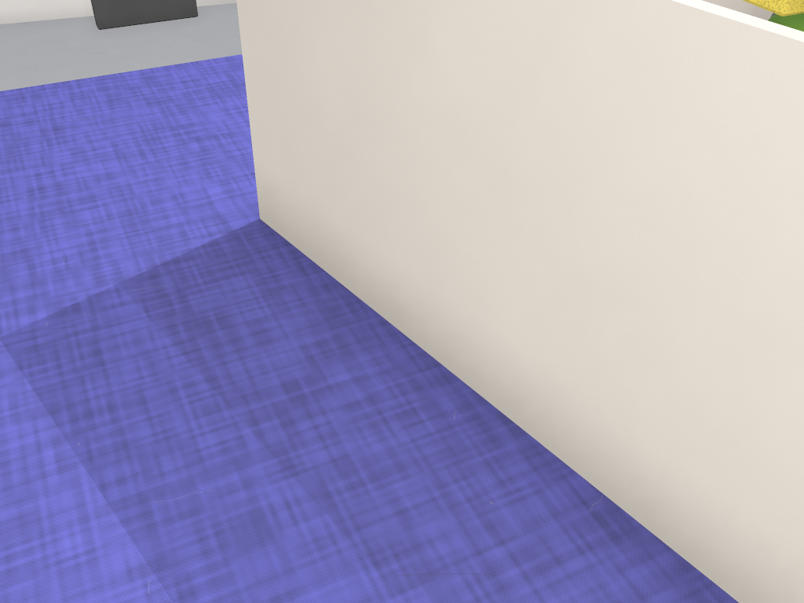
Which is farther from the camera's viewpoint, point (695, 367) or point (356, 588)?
point (356, 588)

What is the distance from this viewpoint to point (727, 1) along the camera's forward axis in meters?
0.611

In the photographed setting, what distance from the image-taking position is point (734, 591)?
0.253m

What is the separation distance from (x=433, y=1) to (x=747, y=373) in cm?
14.7

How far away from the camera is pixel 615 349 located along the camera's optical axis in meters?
0.252

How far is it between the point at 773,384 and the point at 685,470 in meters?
0.050

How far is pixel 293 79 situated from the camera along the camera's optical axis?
0.340m

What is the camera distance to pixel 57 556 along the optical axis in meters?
0.262

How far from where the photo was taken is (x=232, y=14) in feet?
8.240

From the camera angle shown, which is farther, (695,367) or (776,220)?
(695,367)

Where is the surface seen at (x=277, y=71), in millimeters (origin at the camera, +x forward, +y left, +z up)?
(348, 54, 101)

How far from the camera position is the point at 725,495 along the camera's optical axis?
240 mm

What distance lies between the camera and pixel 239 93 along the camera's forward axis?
0.544 meters

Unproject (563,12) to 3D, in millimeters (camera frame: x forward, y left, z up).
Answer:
(217, -44, 79)

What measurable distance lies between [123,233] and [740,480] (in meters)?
0.312

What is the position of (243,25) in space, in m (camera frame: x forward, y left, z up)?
(0.355, 0.071, 0.123)

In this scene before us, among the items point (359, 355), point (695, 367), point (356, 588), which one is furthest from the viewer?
point (359, 355)

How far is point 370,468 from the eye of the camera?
293mm

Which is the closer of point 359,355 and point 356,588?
point 356,588

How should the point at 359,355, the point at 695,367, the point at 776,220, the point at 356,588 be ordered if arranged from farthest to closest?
the point at 359,355 > the point at 356,588 > the point at 695,367 > the point at 776,220

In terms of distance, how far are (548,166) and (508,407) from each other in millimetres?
107

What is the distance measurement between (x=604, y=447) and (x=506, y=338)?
5.2cm

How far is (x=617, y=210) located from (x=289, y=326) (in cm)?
17.3
